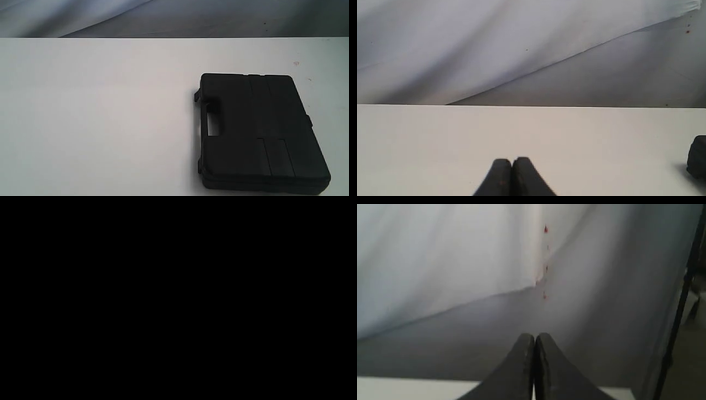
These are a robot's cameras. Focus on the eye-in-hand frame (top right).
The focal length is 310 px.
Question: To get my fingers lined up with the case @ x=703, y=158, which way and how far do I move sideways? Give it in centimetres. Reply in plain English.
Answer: From here, 27.8 centimeters to the right.

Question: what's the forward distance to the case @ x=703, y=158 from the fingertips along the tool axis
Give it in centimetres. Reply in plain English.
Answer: It's 30.3 centimeters.

